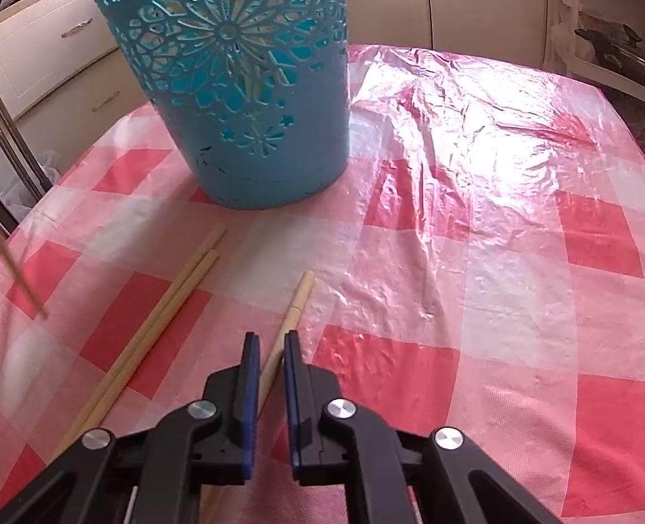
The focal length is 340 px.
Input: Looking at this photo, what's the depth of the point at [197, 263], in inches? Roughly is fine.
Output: 6 inches
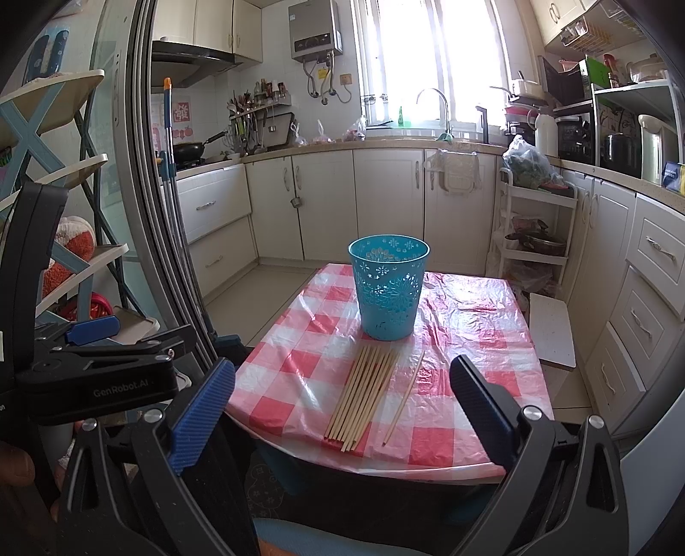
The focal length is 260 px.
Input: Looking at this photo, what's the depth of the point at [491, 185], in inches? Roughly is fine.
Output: 42 inches
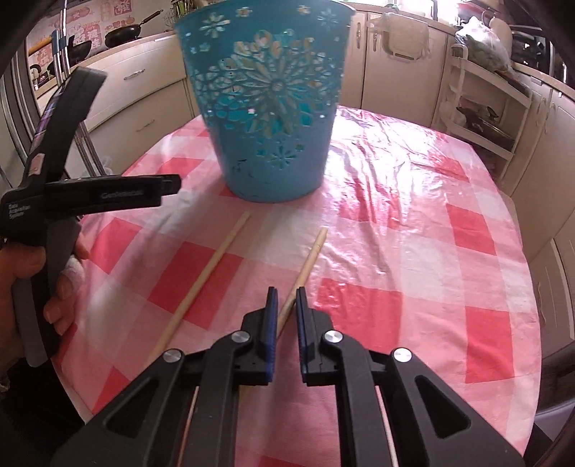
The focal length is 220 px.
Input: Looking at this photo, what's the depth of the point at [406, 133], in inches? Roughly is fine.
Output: 11 inches
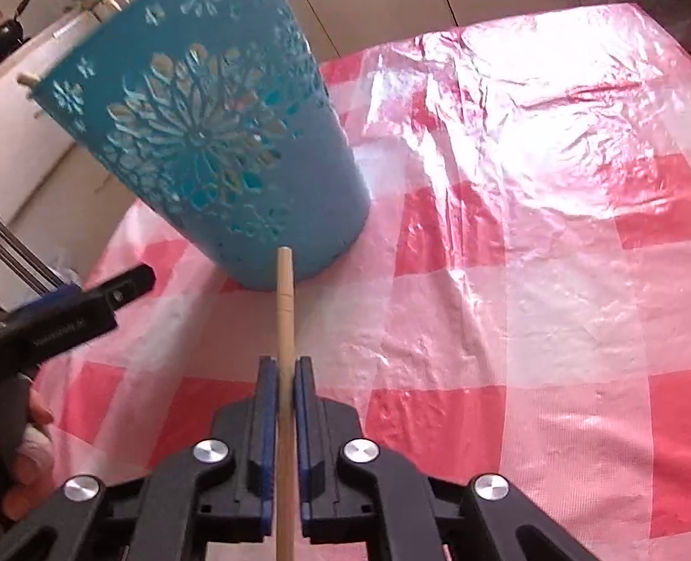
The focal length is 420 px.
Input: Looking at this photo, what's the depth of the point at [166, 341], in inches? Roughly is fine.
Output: 9 inches
